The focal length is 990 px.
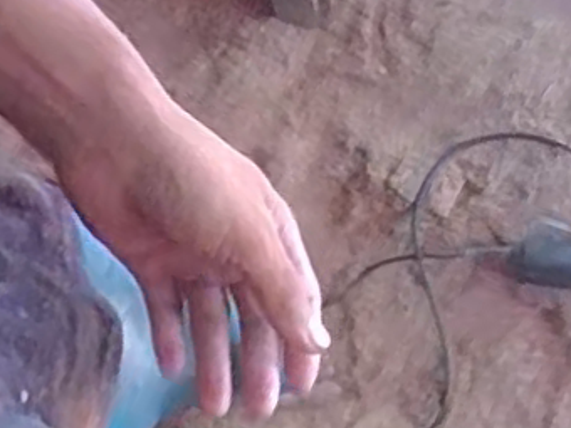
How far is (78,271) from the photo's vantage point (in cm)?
52.0

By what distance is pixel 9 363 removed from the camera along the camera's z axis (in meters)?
0.43

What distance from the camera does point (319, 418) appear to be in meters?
1.22

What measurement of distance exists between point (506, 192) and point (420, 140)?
0.13 metres

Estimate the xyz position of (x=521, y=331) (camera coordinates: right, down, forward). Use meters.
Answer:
(0.290, 0.145, 1.197)

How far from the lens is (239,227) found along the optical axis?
0.43 m

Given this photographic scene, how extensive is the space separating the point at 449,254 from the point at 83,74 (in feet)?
2.87

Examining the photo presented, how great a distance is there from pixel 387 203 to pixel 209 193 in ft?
2.79

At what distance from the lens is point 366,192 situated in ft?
4.17

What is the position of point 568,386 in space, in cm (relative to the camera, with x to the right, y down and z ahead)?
(34.2, 21.0, 117.3)

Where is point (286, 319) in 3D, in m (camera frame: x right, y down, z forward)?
(0.001, 0.048, 0.459)

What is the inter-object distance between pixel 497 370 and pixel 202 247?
0.84m

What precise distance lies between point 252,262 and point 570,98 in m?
0.88

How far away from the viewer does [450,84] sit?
1268 mm

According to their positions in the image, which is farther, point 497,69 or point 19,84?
point 497,69

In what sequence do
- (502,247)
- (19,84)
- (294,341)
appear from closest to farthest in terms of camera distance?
(19,84)
(294,341)
(502,247)

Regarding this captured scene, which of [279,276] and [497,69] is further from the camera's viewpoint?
[497,69]

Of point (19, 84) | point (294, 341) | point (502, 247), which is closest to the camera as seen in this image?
point (19, 84)

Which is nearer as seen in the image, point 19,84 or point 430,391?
point 19,84

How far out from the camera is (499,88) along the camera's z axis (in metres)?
1.25

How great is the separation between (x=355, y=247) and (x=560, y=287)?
10.48 inches

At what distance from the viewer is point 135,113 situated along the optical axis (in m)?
0.42

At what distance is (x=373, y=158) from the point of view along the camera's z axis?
127.2cm
